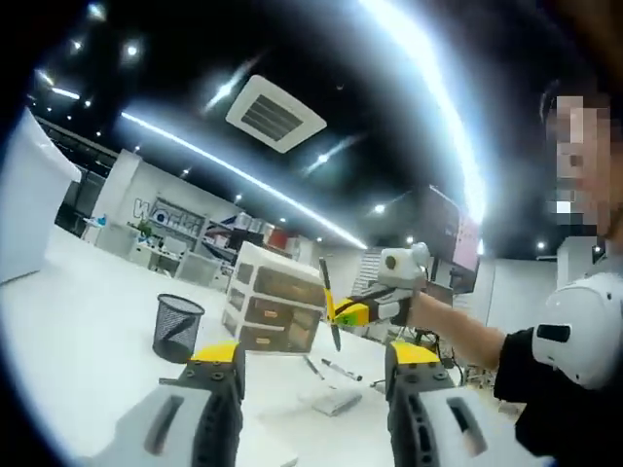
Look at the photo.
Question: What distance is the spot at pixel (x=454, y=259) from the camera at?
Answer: 38.5 inches

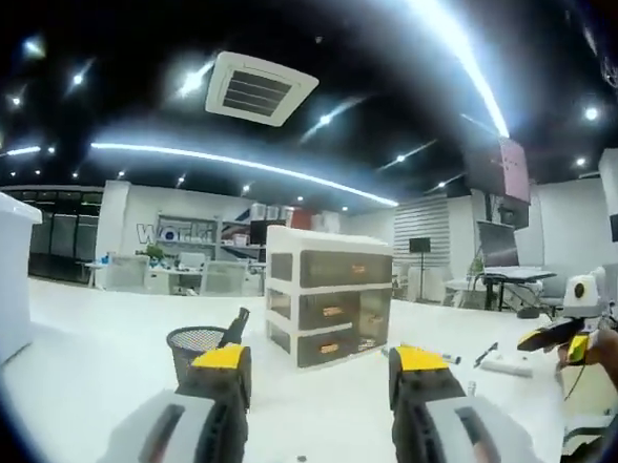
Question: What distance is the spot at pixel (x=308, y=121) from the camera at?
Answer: 109.8 inches

